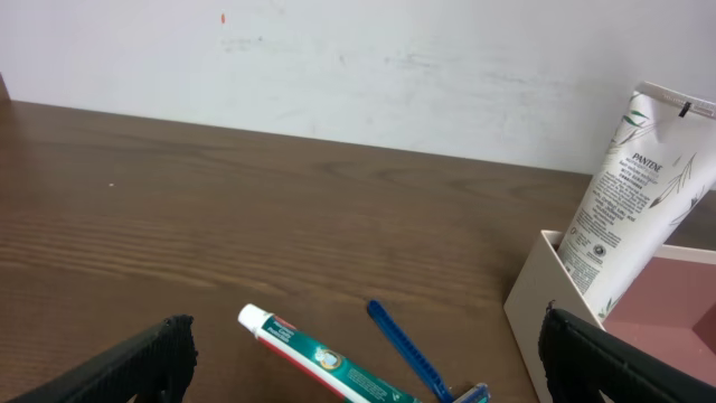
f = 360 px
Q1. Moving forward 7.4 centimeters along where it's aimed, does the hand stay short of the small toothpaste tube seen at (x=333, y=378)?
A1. Yes

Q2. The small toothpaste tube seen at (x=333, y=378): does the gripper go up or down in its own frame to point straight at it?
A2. Down

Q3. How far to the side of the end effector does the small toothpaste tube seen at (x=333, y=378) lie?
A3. Left: 0.018 meters

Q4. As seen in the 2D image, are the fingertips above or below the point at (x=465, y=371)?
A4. Above

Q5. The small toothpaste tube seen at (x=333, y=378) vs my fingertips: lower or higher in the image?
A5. Lower

